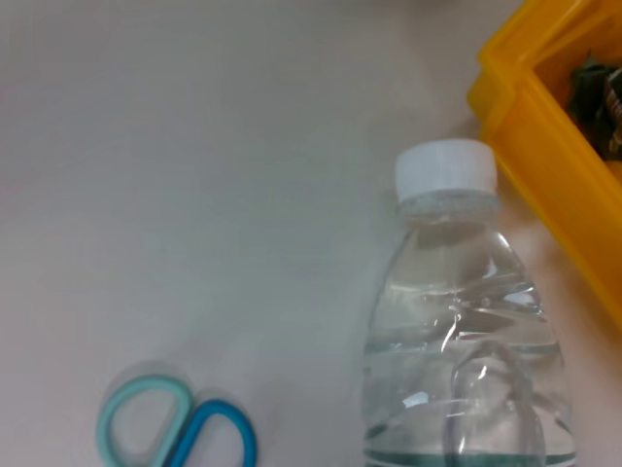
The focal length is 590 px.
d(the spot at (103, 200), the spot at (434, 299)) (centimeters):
12
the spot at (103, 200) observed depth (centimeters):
22
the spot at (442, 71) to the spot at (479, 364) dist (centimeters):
12
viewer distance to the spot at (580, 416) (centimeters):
21
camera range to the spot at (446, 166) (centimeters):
19
